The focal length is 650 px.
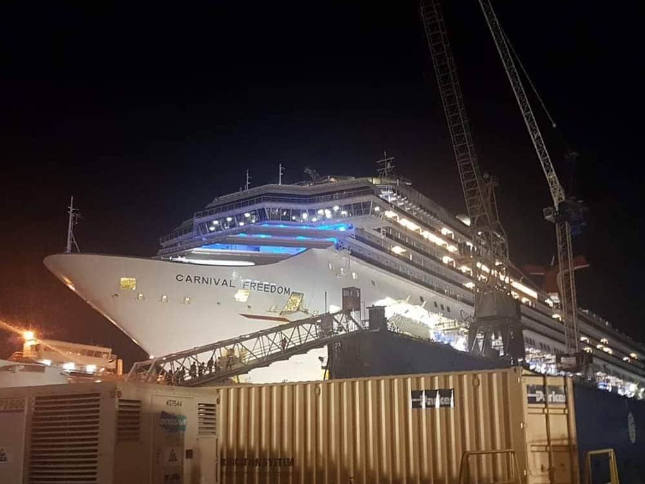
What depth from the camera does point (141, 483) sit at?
8.70 meters

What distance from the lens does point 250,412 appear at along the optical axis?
41.5 ft

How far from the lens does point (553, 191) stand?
73605 millimetres

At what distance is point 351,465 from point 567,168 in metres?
70.8

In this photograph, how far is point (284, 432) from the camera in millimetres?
12169

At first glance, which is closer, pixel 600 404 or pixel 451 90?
pixel 600 404

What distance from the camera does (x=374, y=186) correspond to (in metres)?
46.0

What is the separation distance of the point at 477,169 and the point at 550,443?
49535mm

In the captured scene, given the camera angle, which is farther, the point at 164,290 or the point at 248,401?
the point at 164,290

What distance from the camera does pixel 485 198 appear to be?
56.8m

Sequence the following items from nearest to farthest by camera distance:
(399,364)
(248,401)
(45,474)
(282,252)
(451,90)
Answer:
(45,474) < (248,401) < (399,364) < (282,252) < (451,90)

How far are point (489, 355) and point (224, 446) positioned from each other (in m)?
37.5

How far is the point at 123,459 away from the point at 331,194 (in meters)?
36.4

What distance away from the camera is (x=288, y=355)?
99.9 ft

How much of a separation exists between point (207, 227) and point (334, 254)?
32.5ft

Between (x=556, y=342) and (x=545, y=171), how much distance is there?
64.7 ft

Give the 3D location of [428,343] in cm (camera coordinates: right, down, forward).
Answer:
(594, 571, 3646)

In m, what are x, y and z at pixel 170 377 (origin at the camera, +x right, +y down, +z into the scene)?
(-7.13, 6.37, 30.38)

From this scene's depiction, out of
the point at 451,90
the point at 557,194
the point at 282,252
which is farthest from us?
the point at 557,194

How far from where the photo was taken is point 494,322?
4965 cm

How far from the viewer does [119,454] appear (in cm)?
848

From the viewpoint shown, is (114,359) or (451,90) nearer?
(114,359)

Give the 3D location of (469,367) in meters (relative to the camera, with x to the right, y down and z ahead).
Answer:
(9.57, 8.21, 42.26)
